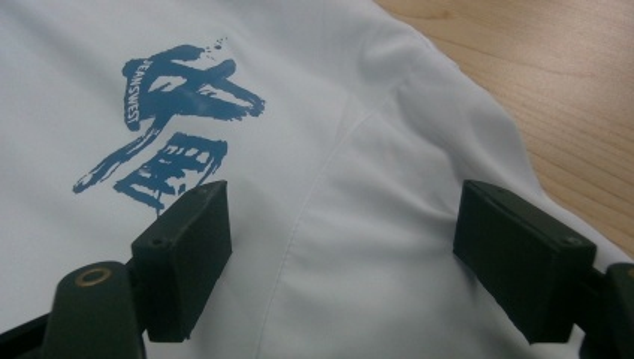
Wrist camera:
**Question:** Report the depth value at the point at <35, 132>. (in cm)
**Answer:** 11.7 cm.

**Question:** which one is more distant the point at <440, 94> or the point at <235, 84>
**Answer:** The point at <235, 84>.

**Question:** What's the distance from my viewpoint to the point at <268, 38> (cm)?
**Answer:** 14.9 cm.

**Question:** Does the point at <604, 83> lie farther from the camera than the point at <364, 139>? Return a boolean.
**Answer:** True

